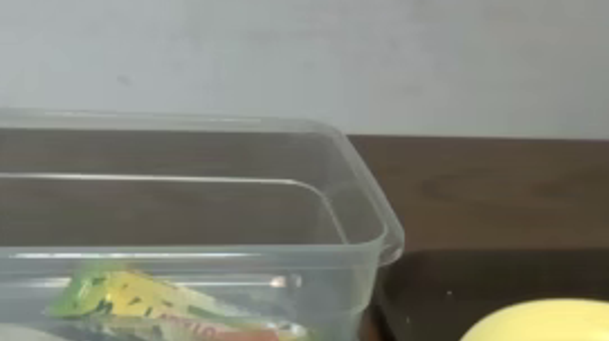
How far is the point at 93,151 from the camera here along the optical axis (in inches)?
14.25

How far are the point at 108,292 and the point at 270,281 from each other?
0.059m

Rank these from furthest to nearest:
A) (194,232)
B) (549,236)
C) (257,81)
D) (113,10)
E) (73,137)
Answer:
(257,81) → (113,10) → (549,236) → (194,232) → (73,137)

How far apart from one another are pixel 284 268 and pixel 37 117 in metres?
0.166

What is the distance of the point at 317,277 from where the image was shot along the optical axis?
273 millimetres

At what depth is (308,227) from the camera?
1.263ft

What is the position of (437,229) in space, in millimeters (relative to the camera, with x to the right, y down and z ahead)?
(92, 42, 506)

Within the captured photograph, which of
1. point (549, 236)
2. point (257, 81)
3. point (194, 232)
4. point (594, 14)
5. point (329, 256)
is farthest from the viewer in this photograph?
point (594, 14)

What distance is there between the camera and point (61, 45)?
558mm

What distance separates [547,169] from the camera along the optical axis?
0.624 metres

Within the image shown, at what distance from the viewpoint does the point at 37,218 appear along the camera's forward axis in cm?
36.9

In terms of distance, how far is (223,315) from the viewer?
27.2 centimetres

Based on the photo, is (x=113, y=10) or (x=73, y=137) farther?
(x=113, y=10)

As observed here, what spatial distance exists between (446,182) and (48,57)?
31.8cm

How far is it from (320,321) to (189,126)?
0.132 metres

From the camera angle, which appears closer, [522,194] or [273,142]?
[273,142]

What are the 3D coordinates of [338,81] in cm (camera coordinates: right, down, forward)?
(2.8, -7.2, 61.8)

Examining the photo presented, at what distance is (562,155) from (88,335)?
50.0 cm

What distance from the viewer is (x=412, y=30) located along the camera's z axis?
0.614 metres

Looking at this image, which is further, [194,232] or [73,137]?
[194,232]

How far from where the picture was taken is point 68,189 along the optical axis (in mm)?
367

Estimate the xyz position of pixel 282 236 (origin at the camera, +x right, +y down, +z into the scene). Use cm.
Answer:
(-1.2, 3.7, 39.8)

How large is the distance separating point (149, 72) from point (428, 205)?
23.8cm
